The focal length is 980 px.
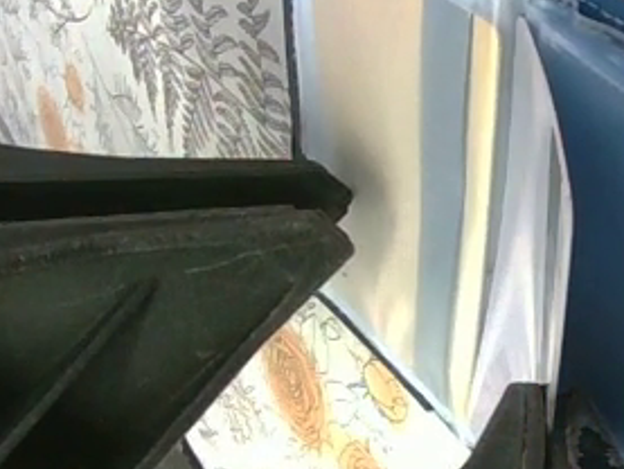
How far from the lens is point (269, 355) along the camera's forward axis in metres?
0.298

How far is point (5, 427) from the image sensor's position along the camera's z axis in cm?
19.7

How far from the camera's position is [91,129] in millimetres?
401

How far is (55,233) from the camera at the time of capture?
0.603ft

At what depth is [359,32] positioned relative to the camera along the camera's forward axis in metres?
0.186

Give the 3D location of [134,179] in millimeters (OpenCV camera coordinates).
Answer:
(-33, -11, 209)

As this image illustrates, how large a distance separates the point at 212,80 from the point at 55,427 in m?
0.110

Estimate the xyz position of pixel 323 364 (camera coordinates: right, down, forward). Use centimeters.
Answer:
(0.4, 3.4, 26.3)

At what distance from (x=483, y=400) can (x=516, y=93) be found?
6.4 centimetres

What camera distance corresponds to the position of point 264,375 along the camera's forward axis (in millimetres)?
306

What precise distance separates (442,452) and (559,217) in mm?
89

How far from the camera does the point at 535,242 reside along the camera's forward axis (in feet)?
0.502

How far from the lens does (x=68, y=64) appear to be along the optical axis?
0.400 m

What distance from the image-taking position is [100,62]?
0.363m

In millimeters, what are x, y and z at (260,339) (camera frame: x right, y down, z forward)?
(-9, 20, 197)
